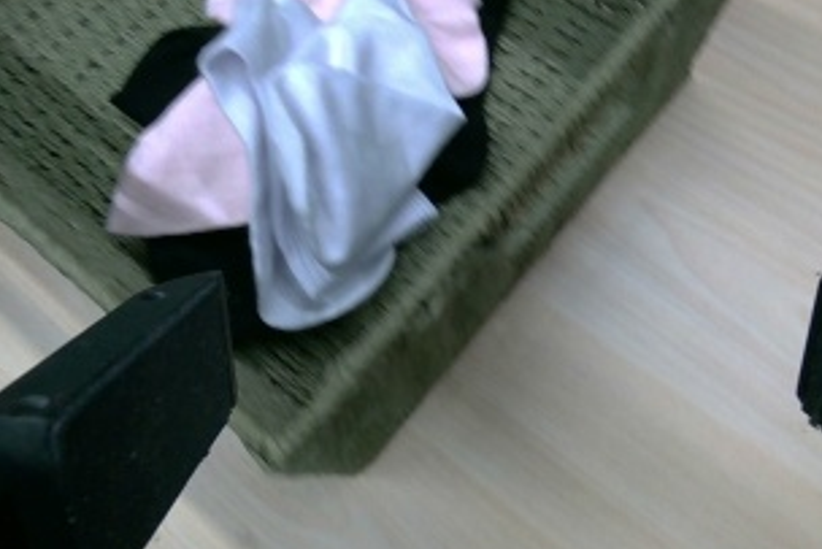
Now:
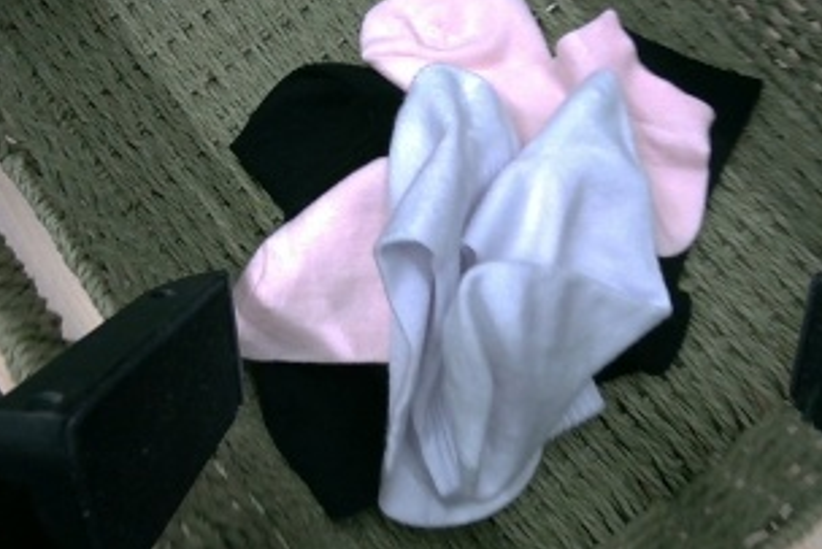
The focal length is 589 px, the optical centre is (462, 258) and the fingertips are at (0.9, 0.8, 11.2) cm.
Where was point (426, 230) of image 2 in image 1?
[238, 44]
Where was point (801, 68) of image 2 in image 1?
out of view
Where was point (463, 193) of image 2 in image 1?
[273, 43]
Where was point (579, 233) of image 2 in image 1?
[377, 71]
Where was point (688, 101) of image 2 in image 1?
out of view
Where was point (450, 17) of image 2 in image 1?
out of view
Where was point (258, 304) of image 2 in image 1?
[137, 180]
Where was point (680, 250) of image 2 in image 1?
[473, 91]
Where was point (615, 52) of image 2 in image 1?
out of view
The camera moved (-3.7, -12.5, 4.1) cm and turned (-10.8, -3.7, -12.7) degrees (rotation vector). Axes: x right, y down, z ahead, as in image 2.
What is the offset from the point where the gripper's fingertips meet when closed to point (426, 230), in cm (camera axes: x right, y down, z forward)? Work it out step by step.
Match in image 1: (238, 44)
Lens distortion: small
With the camera's turn undone = (238, 44) rotated by (10.8, 3.7, 12.7) degrees = (329, -131)
Shift in y = -131 - 230 = -361 px
Pixels from centre = -131 - 258 = -389 px
Depth = (focal length × move down - pixels from centre × move ahead) / shift = (589 × (-12.5) - (-389) × 4.1) / (-361) = (-7362.5 - (-1594.9)) / (-361) = -5767.6 / (-361) = 16.0 cm
Right of the camera = (x - centre x) × depth / focal length = (426 - 462) × 16.0 / 589 = -1.0 cm
Down from the camera = (y - centre y) × depth / focal length = (230 - 258) × 16.0 / 589 = -0.8 cm
From the fingertips = (right, down, depth) - fingertips = (-1.0, -0.8, 16.0) - (0.9, 0.8, 11.2) = (-1.9, -1.6, 4.8) cm
Between the fingers? no
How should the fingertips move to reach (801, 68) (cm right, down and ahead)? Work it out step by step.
Match in image 1: out of view, so can't triangulate
Depth ≈ 23.4 cm
Right of the camera = (x - centre x) × depth / focal length = (801 - 462) × 23.4 / 589 = 13.5 cm
Down from the camera = (y - centre y) × depth / focal length = (68 - 258) × 23.4 / 589 = -7.5 cm
From the fingertips = (right, down, depth) - fingertips = (13.5, -7.5, 23.4) - (0.9, 0.8, 11.2) = (12.6, -8.3, 12.2) cm
Between the fingers? no
